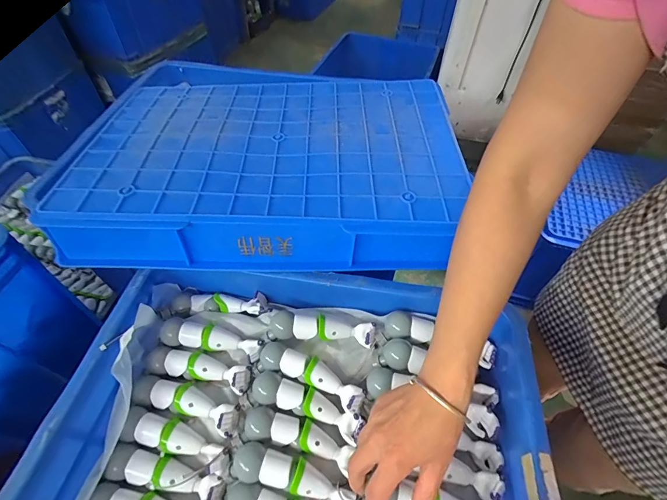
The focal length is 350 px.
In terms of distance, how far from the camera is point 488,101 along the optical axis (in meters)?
1.414

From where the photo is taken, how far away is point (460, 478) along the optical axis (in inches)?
14.39

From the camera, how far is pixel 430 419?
0.308 metres

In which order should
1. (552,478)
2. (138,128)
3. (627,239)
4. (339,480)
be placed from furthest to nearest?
(138,128)
(627,239)
(339,480)
(552,478)

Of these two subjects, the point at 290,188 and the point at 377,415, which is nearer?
the point at 377,415

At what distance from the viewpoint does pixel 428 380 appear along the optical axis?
32.5 centimetres

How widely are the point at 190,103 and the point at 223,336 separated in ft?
1.241

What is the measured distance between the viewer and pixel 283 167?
46.9 centimetres

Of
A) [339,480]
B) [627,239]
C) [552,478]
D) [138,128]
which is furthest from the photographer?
[138,128]

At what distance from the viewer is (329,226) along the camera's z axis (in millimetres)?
416

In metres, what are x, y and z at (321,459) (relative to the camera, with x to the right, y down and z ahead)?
(-0.013, 0.236, 0.390)

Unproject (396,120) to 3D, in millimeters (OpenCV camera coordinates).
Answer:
(97, -198, 531)

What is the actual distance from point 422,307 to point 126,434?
373mm

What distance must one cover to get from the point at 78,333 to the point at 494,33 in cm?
150.2

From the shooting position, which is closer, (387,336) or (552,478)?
(552,478)

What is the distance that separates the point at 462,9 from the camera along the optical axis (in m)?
1.199

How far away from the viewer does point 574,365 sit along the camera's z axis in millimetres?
521

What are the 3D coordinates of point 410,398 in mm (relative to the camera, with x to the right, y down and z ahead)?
(72, 140, 327)

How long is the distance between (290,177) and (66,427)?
1.195 ft

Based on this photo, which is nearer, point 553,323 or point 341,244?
point 341,244

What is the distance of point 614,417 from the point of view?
18.18 inches

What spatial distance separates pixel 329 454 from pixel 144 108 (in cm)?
56.1

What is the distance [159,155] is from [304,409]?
0.378 metres
